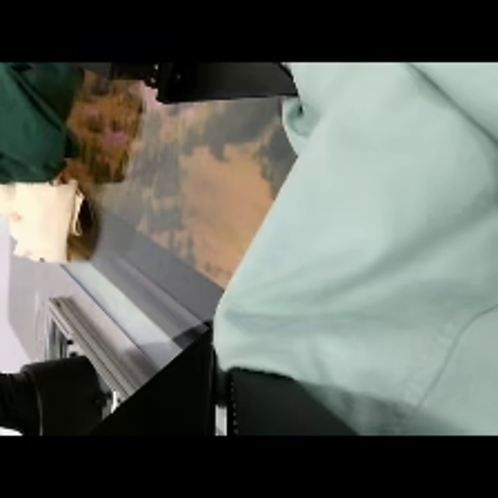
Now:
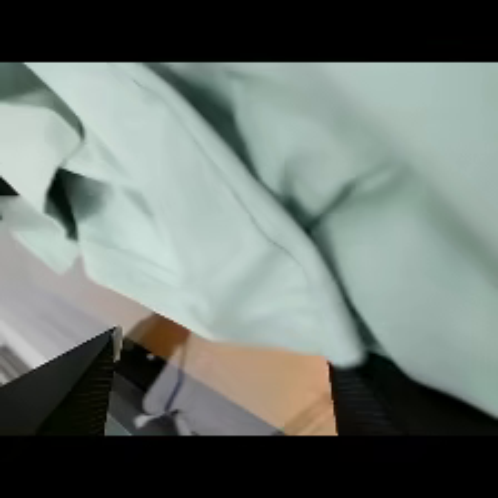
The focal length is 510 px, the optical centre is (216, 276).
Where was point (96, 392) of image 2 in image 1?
on the gripper
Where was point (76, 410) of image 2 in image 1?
on the gripper
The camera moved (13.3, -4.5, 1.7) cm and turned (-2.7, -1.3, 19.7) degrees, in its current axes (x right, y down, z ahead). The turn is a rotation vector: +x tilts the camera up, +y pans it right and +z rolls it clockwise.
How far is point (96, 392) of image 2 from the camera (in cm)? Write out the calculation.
Match in image 1: it moves with the camera, so can't triangulate
Estimated depth ≈ 17.2 cm
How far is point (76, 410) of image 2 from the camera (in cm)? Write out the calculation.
Match in image 1: it moves with the camera, so can't triangulate
Estimated depth ≈ 15.6 cm
